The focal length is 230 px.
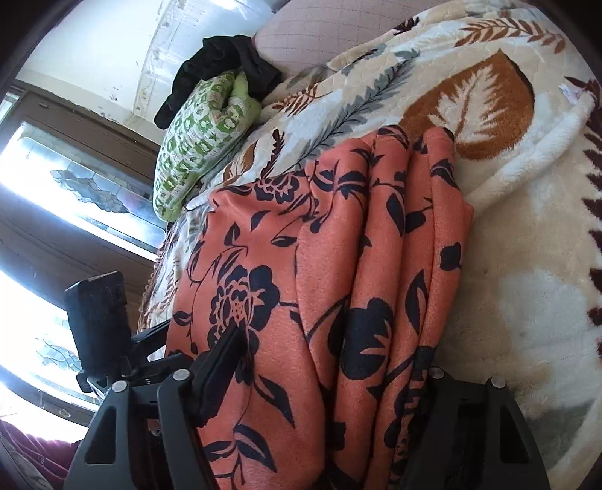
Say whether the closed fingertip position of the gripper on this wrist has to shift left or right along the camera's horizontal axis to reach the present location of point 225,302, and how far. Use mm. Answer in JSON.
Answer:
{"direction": "left", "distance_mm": 51}

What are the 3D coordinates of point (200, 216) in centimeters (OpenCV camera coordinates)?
(-24.9, -11.5, 49.9)

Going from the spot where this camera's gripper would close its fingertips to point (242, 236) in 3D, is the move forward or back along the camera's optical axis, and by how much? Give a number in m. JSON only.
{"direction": "forward", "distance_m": 0.043}

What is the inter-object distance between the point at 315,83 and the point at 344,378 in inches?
18.62

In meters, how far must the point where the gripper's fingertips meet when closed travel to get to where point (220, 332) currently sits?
0.055

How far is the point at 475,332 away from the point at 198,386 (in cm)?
11.5

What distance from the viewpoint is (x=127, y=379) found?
0.388 feet

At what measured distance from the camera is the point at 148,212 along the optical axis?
101.0cm

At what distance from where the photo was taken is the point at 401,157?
10.5 cm

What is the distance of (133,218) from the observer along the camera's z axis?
94.8cm

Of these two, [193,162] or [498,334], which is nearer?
[498,334]

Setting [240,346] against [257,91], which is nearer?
[240,346]

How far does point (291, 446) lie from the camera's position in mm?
64

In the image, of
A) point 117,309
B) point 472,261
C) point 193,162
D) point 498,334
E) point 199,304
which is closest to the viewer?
point 498,334

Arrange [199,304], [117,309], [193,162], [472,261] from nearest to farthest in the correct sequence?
[472,261] → [199,304] → [117,309] → [193,162]

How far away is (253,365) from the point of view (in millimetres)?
92

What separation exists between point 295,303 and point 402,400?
59mm

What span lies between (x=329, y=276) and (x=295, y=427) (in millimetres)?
60

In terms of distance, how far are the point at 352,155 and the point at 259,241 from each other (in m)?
0.078

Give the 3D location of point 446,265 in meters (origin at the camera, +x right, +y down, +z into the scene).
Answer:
(0.052, 0.000, 0.074)

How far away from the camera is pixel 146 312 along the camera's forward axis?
59.9cm

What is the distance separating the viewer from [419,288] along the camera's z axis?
0.079 m

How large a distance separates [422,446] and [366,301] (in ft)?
0.178

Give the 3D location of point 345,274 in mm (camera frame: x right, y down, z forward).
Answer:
(16, 4, 89)

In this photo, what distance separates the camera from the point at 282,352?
89 mm

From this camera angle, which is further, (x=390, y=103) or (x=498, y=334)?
(x=390, y=103)

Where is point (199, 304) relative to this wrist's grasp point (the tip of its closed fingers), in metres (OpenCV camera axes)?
(-0.085, -0.005, 0.039)
